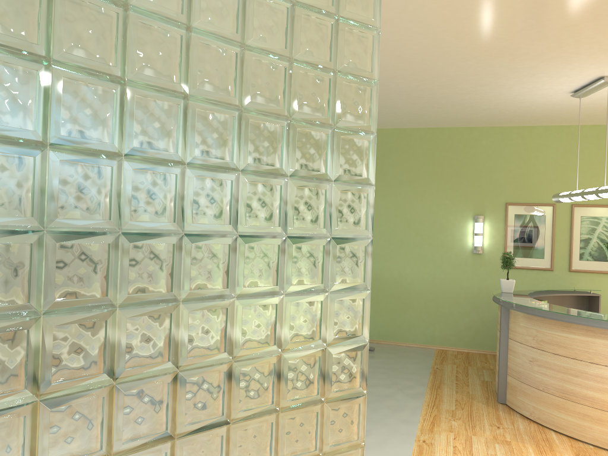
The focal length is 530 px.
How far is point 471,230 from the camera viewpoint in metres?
8.18

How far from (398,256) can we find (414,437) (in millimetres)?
4094

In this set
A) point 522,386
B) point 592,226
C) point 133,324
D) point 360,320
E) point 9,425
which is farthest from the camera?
point 592,226

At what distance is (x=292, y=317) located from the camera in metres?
1.82

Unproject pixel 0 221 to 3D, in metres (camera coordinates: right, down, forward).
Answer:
(-0.67, -0.01, 1.16)

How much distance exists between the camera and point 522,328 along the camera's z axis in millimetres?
5402

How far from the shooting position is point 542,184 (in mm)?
7899

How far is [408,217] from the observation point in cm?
846

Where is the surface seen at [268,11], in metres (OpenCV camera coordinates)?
(-0.12, -0.71, 1.73)

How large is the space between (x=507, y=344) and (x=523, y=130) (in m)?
3.75

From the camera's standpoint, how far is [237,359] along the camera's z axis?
1677 mm

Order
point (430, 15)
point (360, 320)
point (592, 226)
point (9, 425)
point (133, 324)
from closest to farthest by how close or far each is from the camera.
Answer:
point (9, 425)
point (133, 324)
point (360, 320)
point (430, 15)
point (592, 226)

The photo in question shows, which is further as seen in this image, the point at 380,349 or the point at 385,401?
the point at 380,349

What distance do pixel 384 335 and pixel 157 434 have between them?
736cm

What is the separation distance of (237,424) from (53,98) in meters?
1.10

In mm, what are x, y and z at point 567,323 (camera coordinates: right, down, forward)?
(2438, 880, 4864)

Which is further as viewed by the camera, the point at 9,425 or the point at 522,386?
the point at 522,386

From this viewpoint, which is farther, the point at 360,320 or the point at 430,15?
the point at 430,15

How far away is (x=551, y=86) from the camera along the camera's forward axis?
586cm

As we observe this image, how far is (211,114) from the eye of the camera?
160cm

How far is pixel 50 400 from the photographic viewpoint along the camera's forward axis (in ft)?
4.14

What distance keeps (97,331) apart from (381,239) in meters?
7.44

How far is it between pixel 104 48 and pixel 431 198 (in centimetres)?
746
